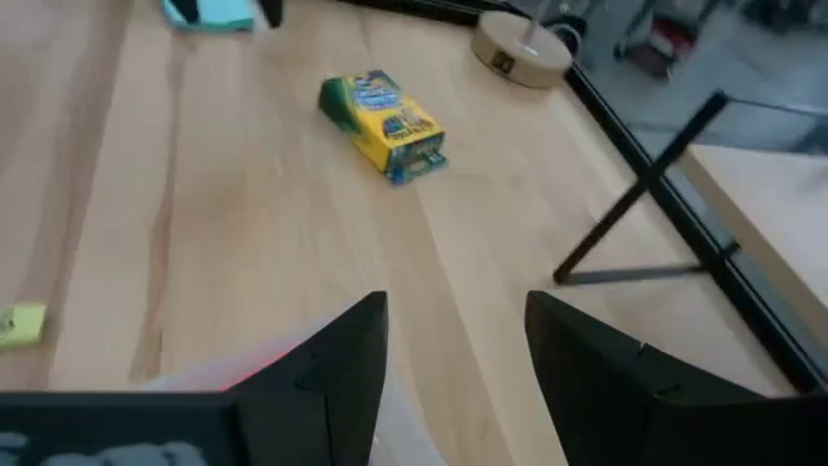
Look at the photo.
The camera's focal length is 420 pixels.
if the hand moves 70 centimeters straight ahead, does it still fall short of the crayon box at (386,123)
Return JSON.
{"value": false}
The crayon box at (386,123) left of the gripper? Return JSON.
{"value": true}
